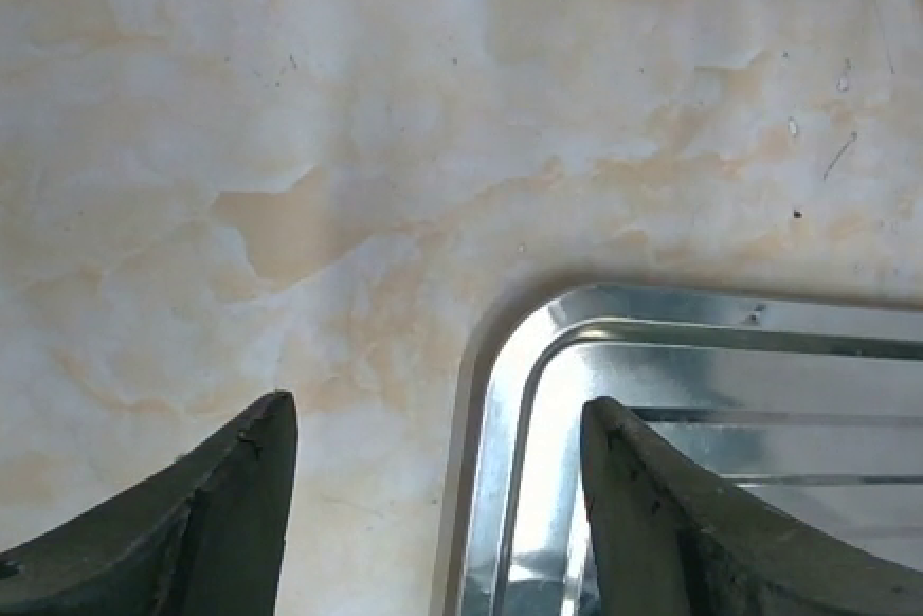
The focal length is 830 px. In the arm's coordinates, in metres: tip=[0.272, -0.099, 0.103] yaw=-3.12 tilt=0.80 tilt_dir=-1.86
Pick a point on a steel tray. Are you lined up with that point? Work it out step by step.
Steel tray: pixel (763, 439)
Where the gripper would land if lowered vertically: (347, 343)
Offset right in the picture ~ 0.145 m
Offset up in the picture ~ -0.042 m
Picture right, in the arm's axes = (cos(yaw), sin(yaw)) = (cos(-3.12), sin(-3.12)) = (-1.000, -0.022)
Picture up, in the arm's axes = (-sin(yaw), cos(yaw)) = (0.022, -1.000)
Move = offset right * picture right + offset up * picture up = 0.145 * (-1.000, -0.022) + (-0.042) * (0.022, -1.000) = (-0.146, 0.039) m
Goal = tip + move = (0.272, -0.099) + (-0.146, 0.039) = (0.126, -0.060) m
Length of the move = sqrt((-0.146)**2 + 0.039**2) = 0.151 m
Lined up (within 0.02 m)? 0.151 >= 0.02, so no
